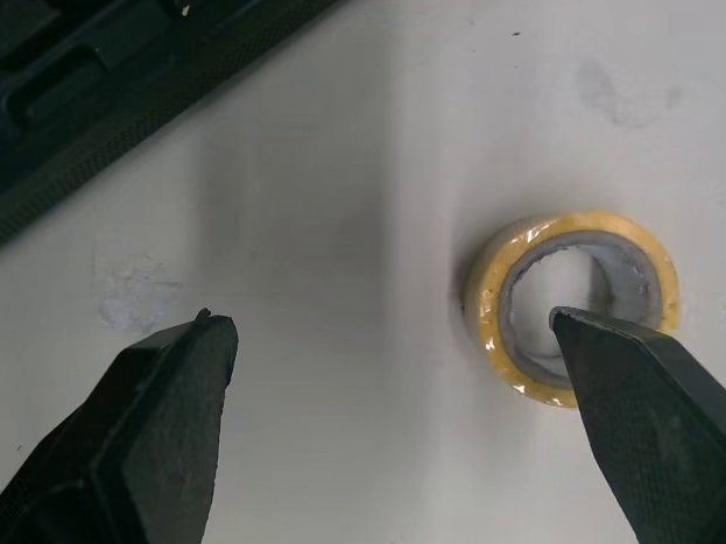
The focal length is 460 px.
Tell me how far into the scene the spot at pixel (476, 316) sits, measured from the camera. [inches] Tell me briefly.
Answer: Roughly 4.2 inches.
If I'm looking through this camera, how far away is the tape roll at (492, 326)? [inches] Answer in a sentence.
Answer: It's roughly 4.1 inches from the lens.
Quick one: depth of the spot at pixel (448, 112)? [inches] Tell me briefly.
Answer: About 4.5 inches from the camera.
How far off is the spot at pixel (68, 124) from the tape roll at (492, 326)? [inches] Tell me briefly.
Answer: roughly 4.2 inches
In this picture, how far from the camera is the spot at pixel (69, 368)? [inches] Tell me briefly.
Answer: 4.9 inches.
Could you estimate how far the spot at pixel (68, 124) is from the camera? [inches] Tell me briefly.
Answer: Somewhere near 4.1 inches.
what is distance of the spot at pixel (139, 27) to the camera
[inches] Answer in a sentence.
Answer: It's about 4.0 inches away.
